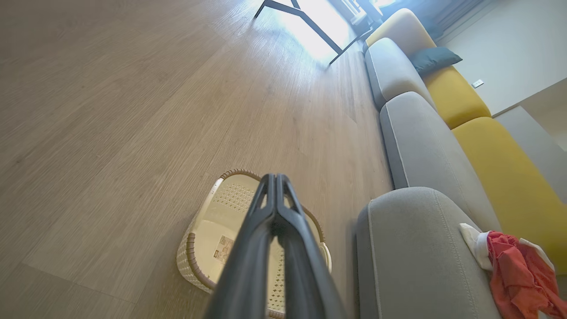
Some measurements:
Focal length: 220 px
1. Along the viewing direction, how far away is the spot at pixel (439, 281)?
About 0.512 m
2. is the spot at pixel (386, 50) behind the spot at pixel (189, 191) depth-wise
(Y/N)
Y
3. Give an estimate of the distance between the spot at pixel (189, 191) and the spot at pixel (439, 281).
About 0.656 m
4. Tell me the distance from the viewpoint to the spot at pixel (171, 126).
About 0.598 m
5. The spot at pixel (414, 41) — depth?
About 2.542 m
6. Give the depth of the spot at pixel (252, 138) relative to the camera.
About 0.771 m
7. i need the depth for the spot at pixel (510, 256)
About 0.474 m
